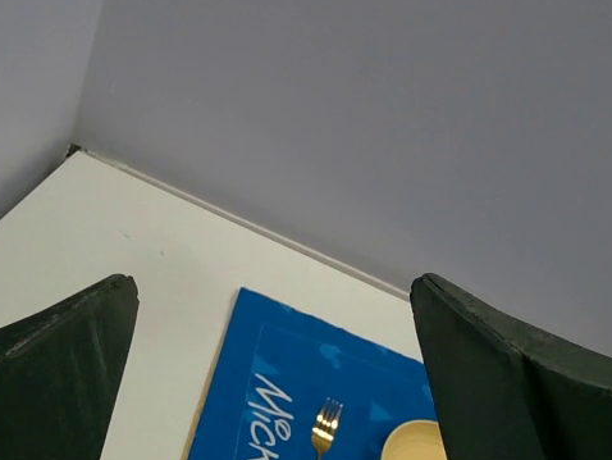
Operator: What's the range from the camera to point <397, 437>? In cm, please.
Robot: About 56.7cm.
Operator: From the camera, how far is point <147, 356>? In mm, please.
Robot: Looks like 522mm.
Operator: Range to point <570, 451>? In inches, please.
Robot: Around 2.7in.
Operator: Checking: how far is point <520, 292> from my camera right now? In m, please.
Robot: About 0.850m.
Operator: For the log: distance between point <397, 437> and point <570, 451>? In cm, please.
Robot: Best guess: 54.3cm.
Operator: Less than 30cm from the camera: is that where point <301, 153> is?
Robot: no
